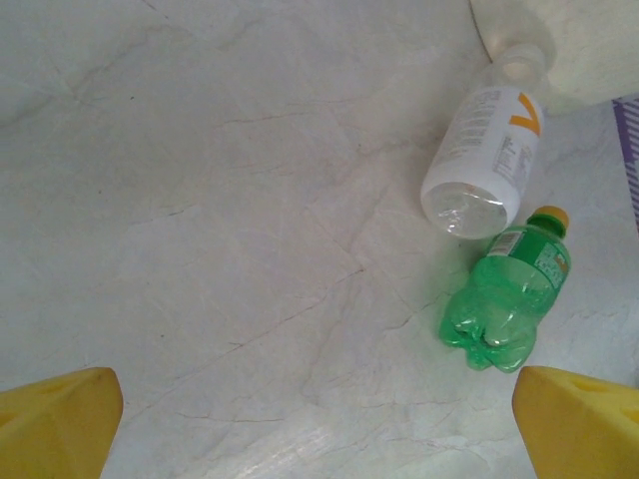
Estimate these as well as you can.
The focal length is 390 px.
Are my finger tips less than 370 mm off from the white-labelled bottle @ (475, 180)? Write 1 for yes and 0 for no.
1

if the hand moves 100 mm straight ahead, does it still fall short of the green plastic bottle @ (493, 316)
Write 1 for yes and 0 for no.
1

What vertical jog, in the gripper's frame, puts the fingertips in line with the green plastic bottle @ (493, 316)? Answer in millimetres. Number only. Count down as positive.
+86

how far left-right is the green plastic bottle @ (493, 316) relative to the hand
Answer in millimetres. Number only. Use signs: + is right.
+119

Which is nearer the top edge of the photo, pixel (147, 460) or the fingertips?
the fingertips

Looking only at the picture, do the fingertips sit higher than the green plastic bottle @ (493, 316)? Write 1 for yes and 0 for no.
0

